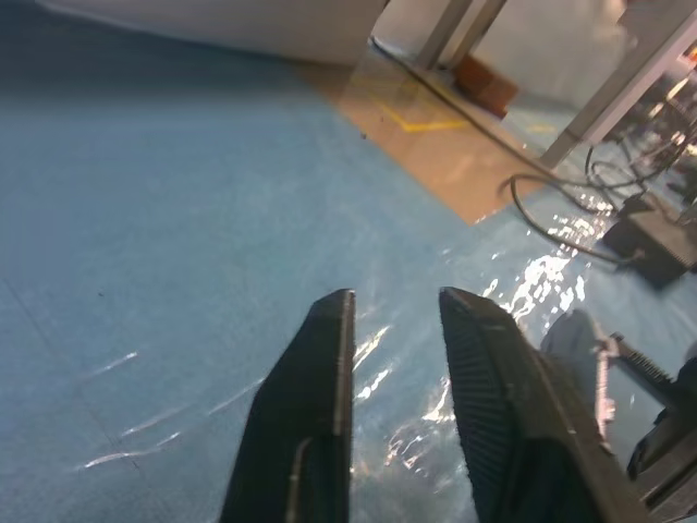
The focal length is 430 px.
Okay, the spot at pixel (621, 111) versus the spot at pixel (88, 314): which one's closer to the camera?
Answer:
spot at pixel (88, 314)
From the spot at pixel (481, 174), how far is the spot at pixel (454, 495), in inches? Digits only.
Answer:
18.2
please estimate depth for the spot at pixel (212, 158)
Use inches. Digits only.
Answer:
12.7
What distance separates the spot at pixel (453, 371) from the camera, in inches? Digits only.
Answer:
3.5
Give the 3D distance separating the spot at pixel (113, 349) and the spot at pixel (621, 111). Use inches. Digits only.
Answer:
31.1
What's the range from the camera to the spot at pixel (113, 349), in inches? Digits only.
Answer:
7.1
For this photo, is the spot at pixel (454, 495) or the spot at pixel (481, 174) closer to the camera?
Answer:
spot at pixel (454, 495)
